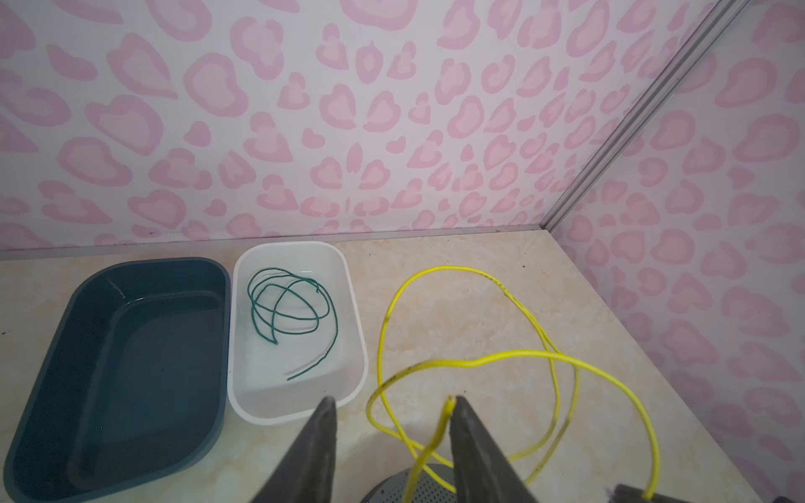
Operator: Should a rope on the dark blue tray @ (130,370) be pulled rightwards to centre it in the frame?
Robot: yes
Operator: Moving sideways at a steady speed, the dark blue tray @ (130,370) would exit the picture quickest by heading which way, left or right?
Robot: left
